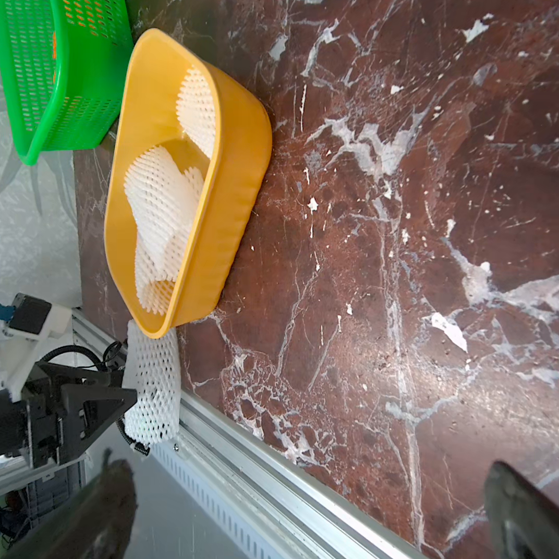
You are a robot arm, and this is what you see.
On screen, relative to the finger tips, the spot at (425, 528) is lower.
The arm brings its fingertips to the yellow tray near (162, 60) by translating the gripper 128 mm to the left, 107 mm up and 288 mm forward.
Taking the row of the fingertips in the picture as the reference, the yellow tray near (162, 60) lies above it.
